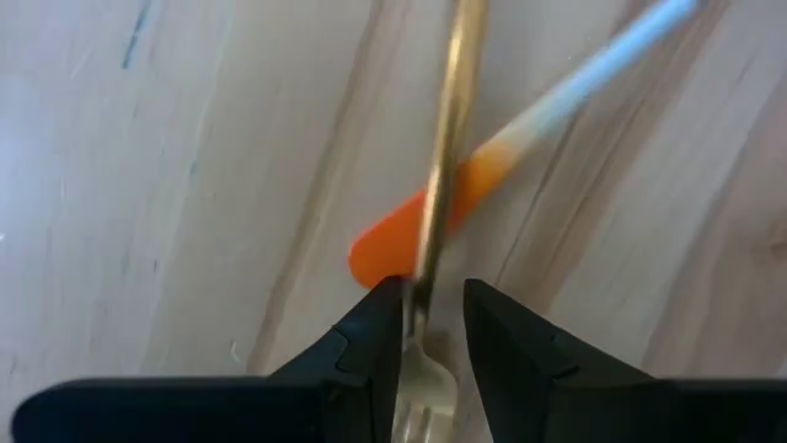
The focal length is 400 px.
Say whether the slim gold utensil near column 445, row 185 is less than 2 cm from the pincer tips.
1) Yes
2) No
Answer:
2) No
